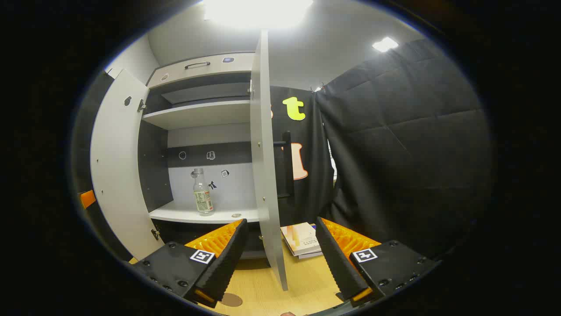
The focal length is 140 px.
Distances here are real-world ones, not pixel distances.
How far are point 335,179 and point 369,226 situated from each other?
0.557 metres

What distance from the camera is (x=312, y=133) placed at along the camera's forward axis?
1183 mm

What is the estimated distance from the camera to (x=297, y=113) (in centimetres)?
117.5

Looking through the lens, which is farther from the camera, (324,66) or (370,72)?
(324,66)

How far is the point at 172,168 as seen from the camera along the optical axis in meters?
0.579

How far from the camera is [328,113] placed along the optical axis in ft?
3.651

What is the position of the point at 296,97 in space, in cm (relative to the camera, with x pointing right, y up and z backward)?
(14.8, 69.7, -121.4)

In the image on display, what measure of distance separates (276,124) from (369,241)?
1.075 m

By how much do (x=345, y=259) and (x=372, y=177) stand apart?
0.862 metres

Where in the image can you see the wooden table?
(258, 285)

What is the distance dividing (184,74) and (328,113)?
1118mm

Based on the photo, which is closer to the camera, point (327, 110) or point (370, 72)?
point (370, 72)

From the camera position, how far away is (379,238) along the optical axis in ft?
1.973

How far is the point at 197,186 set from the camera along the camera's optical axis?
0.413m

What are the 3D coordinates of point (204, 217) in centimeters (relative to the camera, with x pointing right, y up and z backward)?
(-28.2, -23.2, -41.1)

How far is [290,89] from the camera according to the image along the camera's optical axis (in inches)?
47.82

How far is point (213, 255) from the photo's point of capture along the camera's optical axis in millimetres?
62

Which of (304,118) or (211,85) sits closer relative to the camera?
(211,85)
